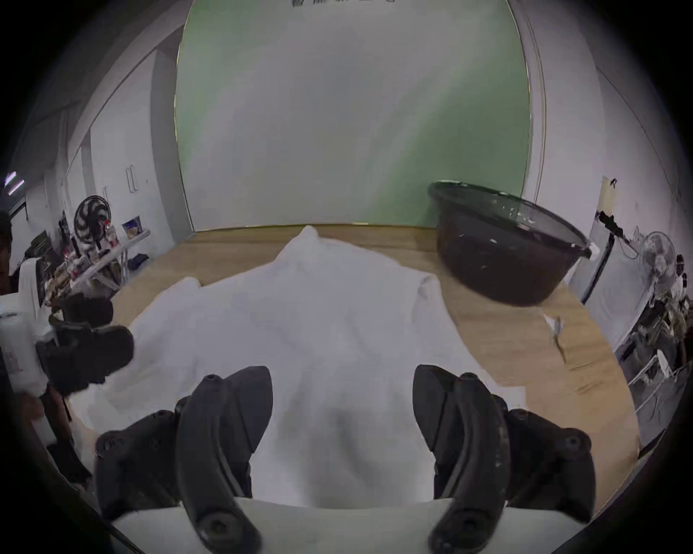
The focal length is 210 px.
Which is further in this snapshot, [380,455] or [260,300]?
[260,300]

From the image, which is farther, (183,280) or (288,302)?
(183,280)

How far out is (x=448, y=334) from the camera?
9.59 inches

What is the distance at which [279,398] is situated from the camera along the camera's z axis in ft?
0.602

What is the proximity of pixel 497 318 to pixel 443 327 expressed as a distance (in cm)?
11.3

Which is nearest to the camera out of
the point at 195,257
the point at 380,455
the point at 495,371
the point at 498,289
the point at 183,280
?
the point at 380,455

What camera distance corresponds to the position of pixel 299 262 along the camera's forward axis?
0.361 meters

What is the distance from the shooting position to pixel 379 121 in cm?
42.3

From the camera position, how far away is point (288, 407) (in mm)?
176

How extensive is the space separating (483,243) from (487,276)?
62 millimetres

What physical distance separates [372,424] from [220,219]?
2.352ft

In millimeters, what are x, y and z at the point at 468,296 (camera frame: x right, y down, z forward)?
(213, 34, 318)

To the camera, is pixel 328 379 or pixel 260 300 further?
pixel 260 300

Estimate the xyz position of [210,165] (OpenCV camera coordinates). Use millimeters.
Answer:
(-434, -357, 492)

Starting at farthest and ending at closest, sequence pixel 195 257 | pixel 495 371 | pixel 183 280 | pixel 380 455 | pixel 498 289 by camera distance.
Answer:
pixel 195 257 → pixel 183 280 → pixel 498 289 → pixel 495 371 → pixel 380 455

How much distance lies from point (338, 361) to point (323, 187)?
472 mm

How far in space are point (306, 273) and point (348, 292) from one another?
8.4 centimetres

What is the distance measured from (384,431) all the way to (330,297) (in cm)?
19.2

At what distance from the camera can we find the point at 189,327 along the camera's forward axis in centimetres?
24.5

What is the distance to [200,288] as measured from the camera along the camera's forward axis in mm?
322

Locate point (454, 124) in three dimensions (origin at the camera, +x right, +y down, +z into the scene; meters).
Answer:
(0.288, -0.409, 0.399)

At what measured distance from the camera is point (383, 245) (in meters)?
0.475

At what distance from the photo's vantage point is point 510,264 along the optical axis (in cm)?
25.0
